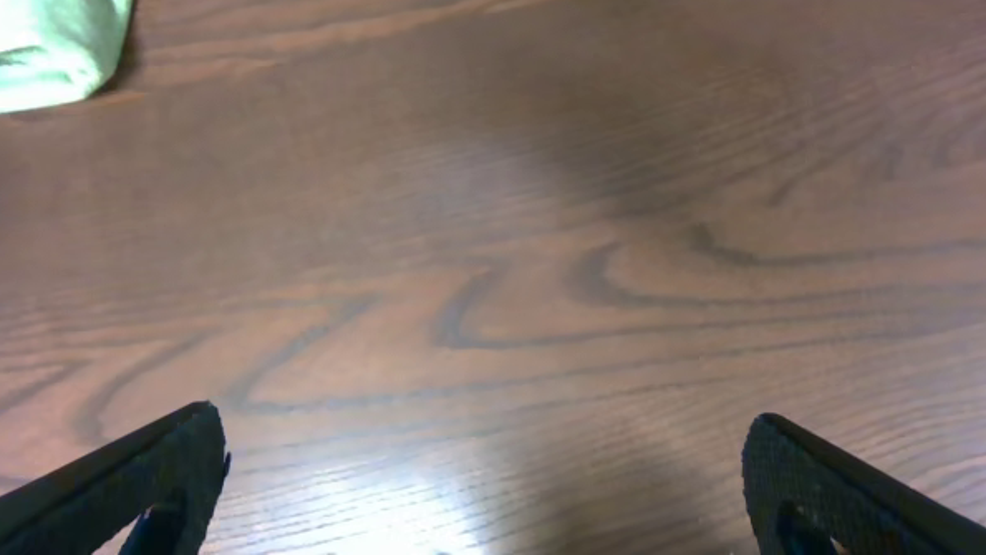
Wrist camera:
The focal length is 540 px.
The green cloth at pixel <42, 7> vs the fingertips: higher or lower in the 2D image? The green cloth at pixel <42, 7> is higher in the 2D image.
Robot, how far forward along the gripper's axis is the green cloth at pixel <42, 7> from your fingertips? 30.5 centimetres in the pointing direction.
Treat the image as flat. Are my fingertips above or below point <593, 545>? The fingertips appear above point <593, 545> in the image.
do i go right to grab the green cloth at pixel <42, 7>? no
